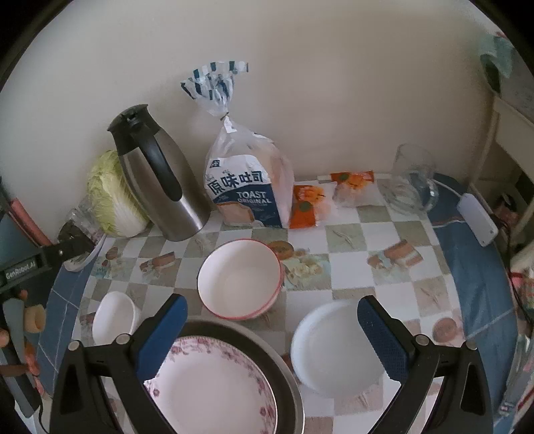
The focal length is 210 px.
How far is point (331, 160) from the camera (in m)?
0.416
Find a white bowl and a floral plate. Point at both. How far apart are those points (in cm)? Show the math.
White bowl: pixel (242, 276), depth ~ 30.7 cm
Floral plate: pixel (206, 386), depth ~ 19.9 cm
Offset across the image ~ 13.4 cm
Depth offset = 30.7 - 19.9 = 10.8 cm
Total distance = sqrt(offset across the image**2 + depth offset**2) = sqrt(13.4**2 + 10.8**2) = 17.2 cm
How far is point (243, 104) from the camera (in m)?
0.330
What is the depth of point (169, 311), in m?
0.086
